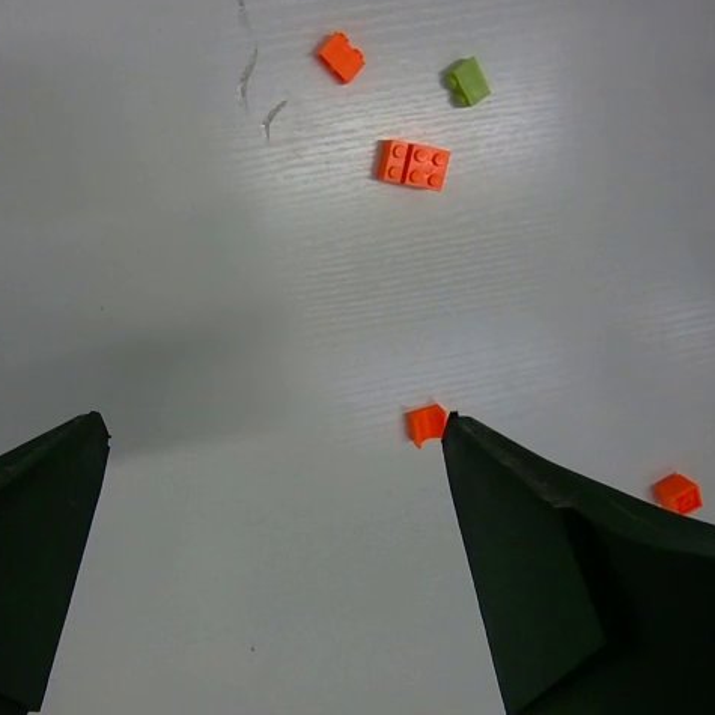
> Suppose wrapping paper unrolled sideways across the frame reached the orange lego at (342, 59) first and the green lego at (465, 79) second. Which edge, right or left, did it start at?
Options: right | left
left
> To shift a zoomed-in viewing window from the orange lego at (342, 59) over to the green lego at (465, 79), would the window move left or right?
Options: left | right
right
